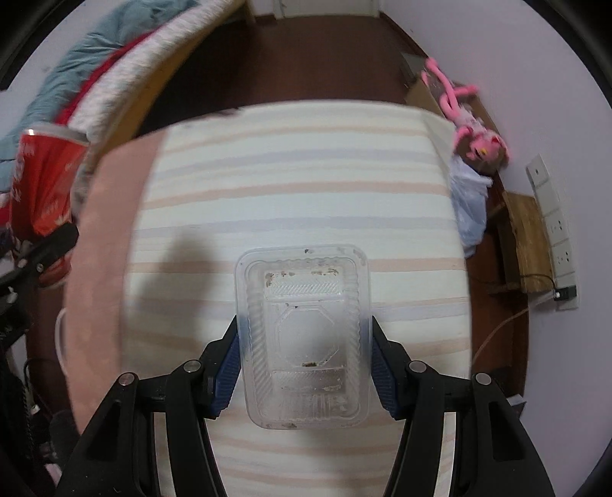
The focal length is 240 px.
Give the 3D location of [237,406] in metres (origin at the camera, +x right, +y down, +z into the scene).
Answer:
(-0.064, 0.142, 0.190)

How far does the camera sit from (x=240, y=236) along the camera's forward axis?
0.762 feet

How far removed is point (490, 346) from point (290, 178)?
0.787 meters

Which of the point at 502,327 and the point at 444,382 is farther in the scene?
the point at 502,327

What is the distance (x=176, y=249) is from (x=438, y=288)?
0.908 ft

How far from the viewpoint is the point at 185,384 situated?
0.064 metres

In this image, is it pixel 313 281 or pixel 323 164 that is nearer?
pixel 313 281

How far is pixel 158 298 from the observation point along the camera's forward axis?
224 mm

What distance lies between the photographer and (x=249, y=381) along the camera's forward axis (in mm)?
125

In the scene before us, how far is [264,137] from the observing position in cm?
26.3

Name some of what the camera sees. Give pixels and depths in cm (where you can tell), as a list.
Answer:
- wooden stand (528, 245)
- white plastic bag (469, 207): 55.8 cm
- clear plastic food tray (302, 337)
- mattress (298, 180): 24.2 cm
- power strip (555, 226)
- pink plush toy (467, 122): 51.9 cm

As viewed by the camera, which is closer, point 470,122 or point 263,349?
point 263,349

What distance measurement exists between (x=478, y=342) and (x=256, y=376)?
75.2 centimetres

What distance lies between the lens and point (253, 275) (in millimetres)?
129

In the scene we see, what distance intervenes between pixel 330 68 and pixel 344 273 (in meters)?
1.274

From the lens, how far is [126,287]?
23.1cm

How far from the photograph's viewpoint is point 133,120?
46.9cm

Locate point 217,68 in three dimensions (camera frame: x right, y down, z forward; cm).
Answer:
(-53.0, -116.8, 100.9)
